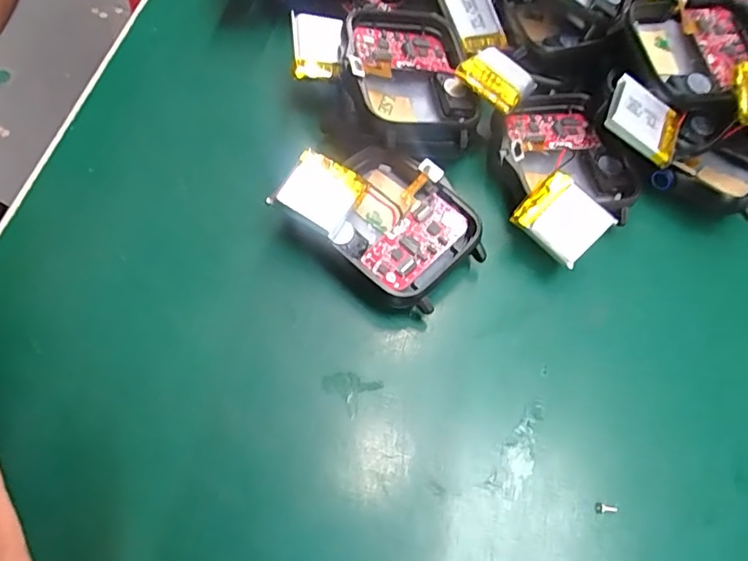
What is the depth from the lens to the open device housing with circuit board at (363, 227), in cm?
14.1
